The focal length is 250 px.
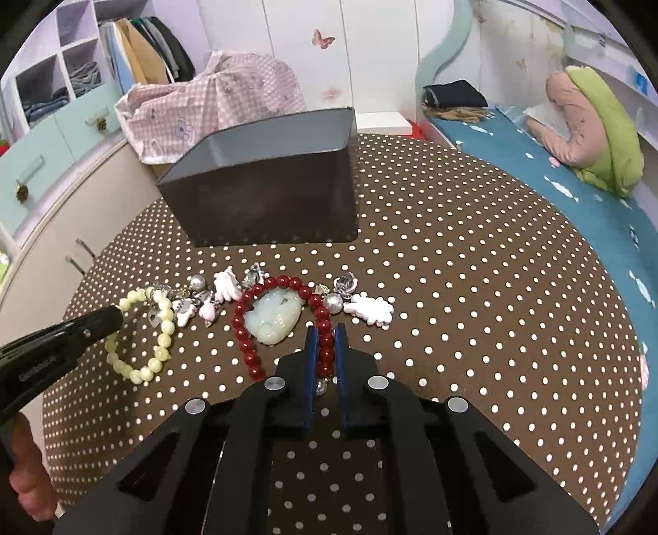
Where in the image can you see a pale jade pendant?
(274,315)

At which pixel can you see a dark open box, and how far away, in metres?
(267, 198), 0.153 metres

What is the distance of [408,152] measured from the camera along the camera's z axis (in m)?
0.247

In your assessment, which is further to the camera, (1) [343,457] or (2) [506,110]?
(2) [506,110]

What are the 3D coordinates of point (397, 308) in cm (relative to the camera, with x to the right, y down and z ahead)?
(4.1, 1.9, 13.7)

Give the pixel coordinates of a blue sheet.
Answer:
(548, 170)

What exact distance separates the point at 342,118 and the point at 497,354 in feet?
0.612

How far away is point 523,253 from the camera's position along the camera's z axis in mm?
143

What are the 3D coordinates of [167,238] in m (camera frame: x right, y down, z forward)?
(-0.160, -0.035, 0.223)

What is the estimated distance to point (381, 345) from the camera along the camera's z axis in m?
0.125

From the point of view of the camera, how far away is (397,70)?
104.9 cm

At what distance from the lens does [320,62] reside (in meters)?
1.049

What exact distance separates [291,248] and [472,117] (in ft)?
4.434

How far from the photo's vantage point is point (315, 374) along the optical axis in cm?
8.6

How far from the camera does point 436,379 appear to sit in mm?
108

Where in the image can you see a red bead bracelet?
(247, 329)

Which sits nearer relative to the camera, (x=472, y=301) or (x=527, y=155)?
(x=472, y=301)

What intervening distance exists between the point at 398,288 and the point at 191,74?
153.1cm

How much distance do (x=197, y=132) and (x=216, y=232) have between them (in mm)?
720

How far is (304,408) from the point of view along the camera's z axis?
6.7cm

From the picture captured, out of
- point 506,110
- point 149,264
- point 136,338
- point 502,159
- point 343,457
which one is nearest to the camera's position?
point 343,457

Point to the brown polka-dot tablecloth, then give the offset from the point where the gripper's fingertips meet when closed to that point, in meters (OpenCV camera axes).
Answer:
(452, 288), offset (0.075, -0.028, 0.009)
